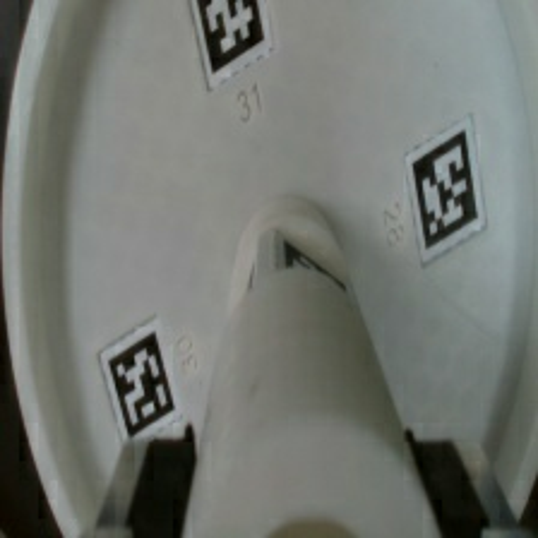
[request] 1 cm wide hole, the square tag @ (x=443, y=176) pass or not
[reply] no
